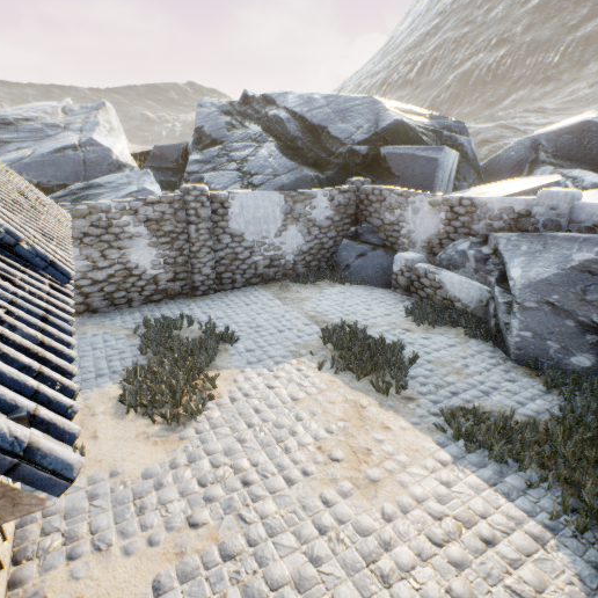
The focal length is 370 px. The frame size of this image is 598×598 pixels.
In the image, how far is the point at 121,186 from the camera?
14.4m

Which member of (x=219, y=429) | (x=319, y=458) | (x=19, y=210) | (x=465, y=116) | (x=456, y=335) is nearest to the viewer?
(x=19, y=210)

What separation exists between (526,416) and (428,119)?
15615 millimetres

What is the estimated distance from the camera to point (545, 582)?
3.83 meters

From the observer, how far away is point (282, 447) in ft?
17.8

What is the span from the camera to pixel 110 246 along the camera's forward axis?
31.5 ft

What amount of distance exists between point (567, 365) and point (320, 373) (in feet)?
15.3

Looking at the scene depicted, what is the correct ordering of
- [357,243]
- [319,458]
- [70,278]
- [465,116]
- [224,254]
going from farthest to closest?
[465,116] > [357,243] > [224,254] > [319,458] > [70,278]

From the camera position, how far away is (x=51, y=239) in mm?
4039

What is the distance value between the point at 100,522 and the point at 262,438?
2258mm

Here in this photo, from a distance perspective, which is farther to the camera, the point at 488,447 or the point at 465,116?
the point at 465,116

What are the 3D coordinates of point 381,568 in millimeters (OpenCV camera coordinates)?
(839, 2755, 3896)

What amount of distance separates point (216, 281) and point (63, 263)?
27.6ft

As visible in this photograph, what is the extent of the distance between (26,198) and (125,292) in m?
5.42

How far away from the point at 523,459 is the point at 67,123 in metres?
23.5

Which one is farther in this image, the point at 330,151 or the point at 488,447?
the point at 330,151

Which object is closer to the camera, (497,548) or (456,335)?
(497,548)

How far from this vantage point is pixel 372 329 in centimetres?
916

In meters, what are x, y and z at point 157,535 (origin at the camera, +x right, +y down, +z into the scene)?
(-1.60, 2.64, 4.13)

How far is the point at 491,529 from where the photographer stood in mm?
4345

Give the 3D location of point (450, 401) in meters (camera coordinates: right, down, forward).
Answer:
(2.59, 1.76, 6.54)

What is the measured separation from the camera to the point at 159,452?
5284 mm

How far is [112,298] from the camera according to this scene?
10.0 metres
